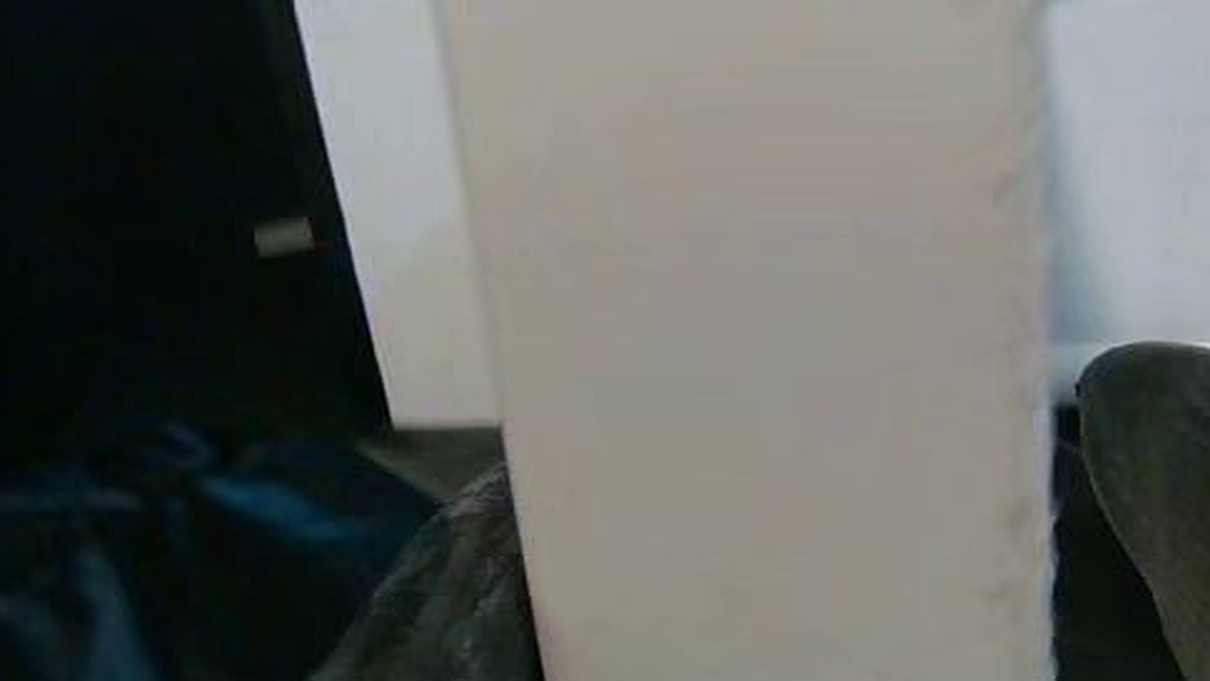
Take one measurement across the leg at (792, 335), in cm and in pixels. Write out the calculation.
Real span: about 3.4 cm
Edge pixels: (491, 339), (1043, 333)
Span in the image = sqrt((1043 - 491)^2 + (339 - 333)^2) = 552 px
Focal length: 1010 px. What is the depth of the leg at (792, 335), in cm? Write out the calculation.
Depth = focal length * real span / span in the image = 1010 * 3.4 / 552 = 6.2 cm
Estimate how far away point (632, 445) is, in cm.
6.4
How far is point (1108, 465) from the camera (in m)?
0.093
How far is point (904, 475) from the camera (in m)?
0.062
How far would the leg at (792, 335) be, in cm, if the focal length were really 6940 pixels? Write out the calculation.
Depth = focal length * real span / span in the image = 6940 * 3.4 / 552 = 42.7 cm
